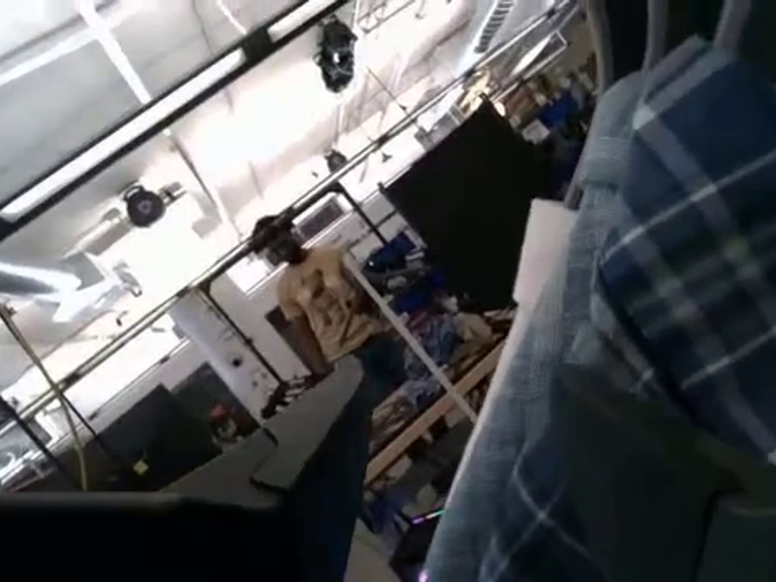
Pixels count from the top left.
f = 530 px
Tell me how to nudge the arm so it's aiming right at the plaid cloth at (762, 243). No need to be exact. -> 8 centimetres to the right, then 2 centimetres up.
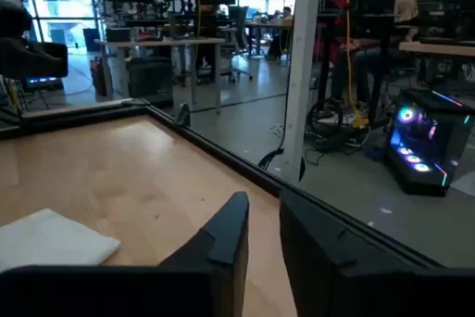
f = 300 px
Tell me how to nudge the arm so it's aiming right at the white shirt at (27, 238). No need to be exact. -> 25 centimetres to the left, then 16 centimetres down.
